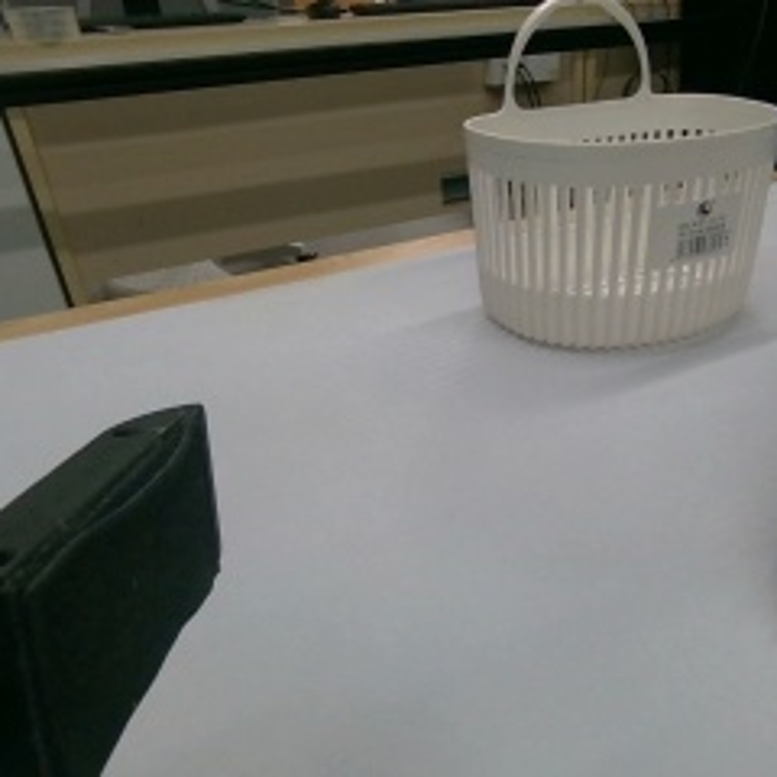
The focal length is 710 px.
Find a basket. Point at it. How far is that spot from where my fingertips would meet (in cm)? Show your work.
Where the fingertips would meet: at (524, 435), depth ≈ 11.4 cm
Basket: at (616, 186), depth ≈ 30.2 cm
Ahead = object depth - fingertip depth = 30.2 - 11.4 = 18.8 cm
Right of the fingertips ≈ 5.6 cm
Down from the fingertips ≈ -9.5 cm
Total distance = sqrt(ahead^2 + right^2 + down^2) = sqrt(18.8^2 + 5.6^2 + (-9.5)^2) = 21.8 cm
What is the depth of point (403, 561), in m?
0.228
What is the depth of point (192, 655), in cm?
19.8
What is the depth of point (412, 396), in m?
0.320
